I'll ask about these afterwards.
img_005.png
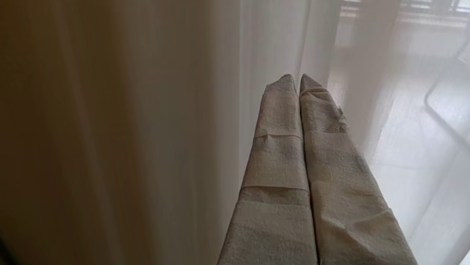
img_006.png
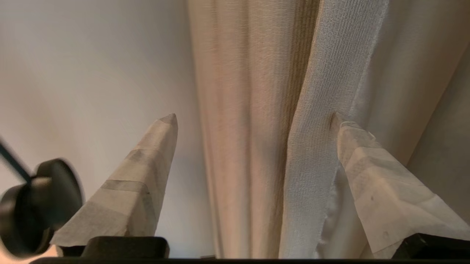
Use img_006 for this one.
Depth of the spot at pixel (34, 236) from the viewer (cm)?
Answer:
37.7 cm
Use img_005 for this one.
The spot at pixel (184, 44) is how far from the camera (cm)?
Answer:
47.4 cm
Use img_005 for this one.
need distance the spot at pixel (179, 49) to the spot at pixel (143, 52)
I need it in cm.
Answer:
4.3 cm
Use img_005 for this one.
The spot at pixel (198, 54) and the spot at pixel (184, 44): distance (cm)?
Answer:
2.1 cm
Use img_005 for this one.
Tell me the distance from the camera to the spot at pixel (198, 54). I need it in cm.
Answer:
48.1 cm
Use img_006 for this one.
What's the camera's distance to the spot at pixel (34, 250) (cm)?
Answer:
37.4 cm
